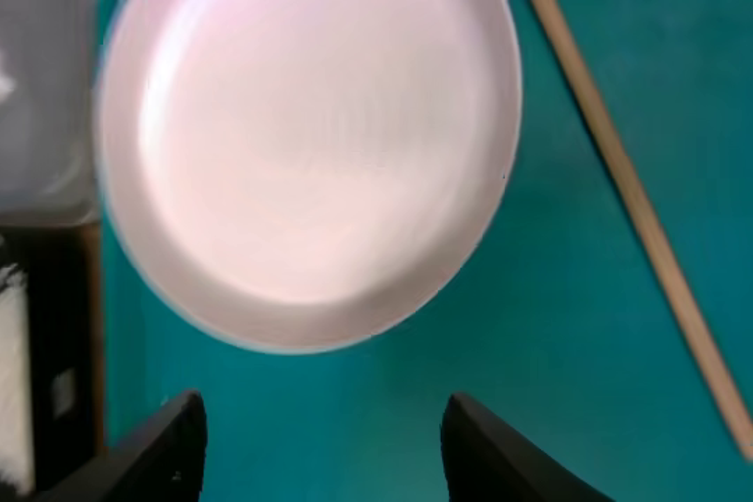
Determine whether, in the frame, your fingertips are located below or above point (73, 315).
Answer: The fingertips appear below point (73, 315) in the frame.
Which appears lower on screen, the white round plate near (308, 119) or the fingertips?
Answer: In the shot, the fingertips appear lower than the white round plate near (308, 119).
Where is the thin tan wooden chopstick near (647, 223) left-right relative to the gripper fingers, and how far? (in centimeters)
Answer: My estimate is 11.4 centimeters to the right.
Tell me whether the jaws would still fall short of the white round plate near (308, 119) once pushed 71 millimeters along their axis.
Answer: yes
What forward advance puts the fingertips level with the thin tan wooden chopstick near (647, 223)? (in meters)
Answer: 0.076 meters.
